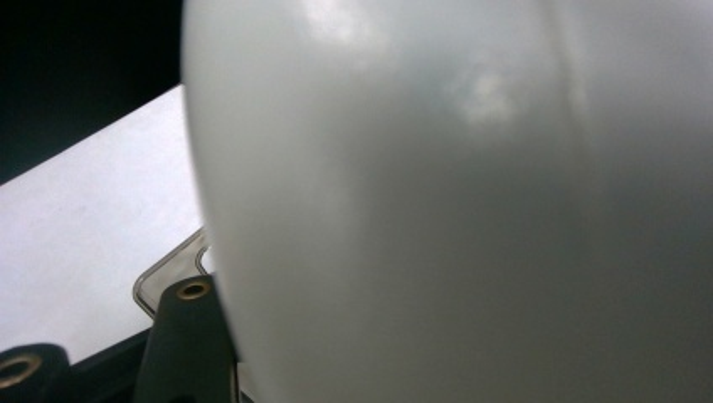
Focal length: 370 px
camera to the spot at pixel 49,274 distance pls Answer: Around 28 centimetres
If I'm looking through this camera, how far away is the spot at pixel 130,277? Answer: Around 28 centimetres
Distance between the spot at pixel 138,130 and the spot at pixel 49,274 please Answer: Around 17 centimetres
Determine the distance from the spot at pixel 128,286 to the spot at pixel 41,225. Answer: Around 11 centimetres
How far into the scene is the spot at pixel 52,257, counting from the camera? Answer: Around 29 centimetres
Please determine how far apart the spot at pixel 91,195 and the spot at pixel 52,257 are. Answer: Around 7 centimetres
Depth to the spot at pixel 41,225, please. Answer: Around 31 centimetres
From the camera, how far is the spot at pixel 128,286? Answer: Around 27 centimetres
